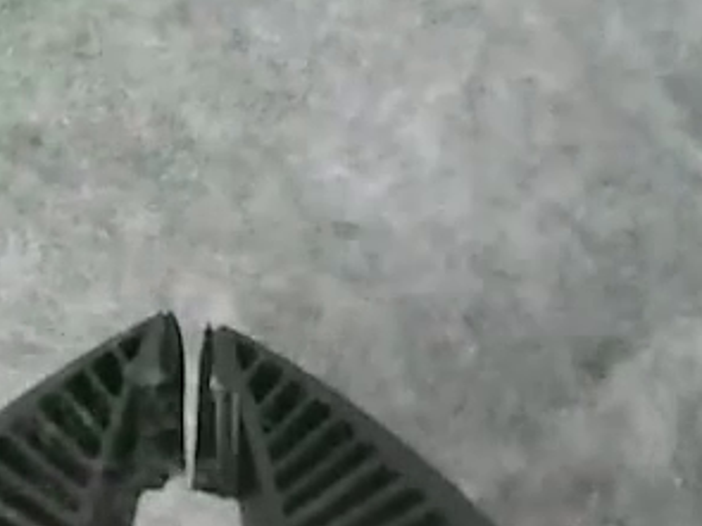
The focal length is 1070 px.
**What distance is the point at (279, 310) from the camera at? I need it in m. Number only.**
0.198

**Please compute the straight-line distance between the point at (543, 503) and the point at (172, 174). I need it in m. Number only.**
0.092

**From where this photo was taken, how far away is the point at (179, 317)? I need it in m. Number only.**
0.193

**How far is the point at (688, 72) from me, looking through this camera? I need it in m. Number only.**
0.229

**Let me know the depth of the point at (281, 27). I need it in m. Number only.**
0.205

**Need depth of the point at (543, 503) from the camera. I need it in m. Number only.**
0.207

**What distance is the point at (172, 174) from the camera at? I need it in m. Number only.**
0.196

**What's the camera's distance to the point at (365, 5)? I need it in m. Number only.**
0.210

